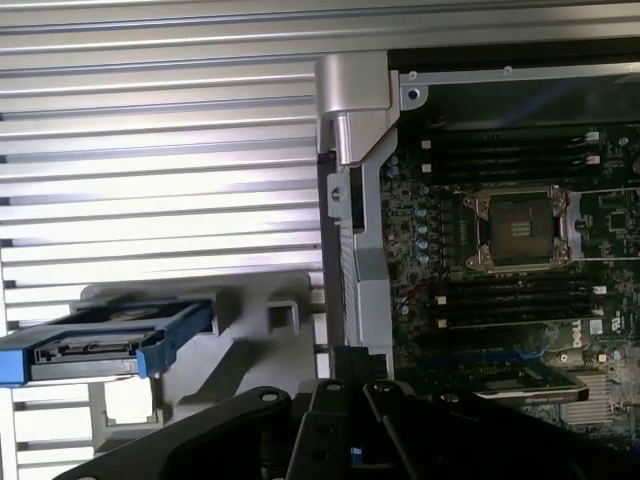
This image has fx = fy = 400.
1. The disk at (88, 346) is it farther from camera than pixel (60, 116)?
Nope.
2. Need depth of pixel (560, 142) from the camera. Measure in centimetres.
35.1 cm.
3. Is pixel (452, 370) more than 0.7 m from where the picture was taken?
Nope.
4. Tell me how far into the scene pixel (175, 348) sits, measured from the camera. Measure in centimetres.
25.2 cm.
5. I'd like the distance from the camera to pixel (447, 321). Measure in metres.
0.344 m.
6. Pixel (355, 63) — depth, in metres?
0.202 m.
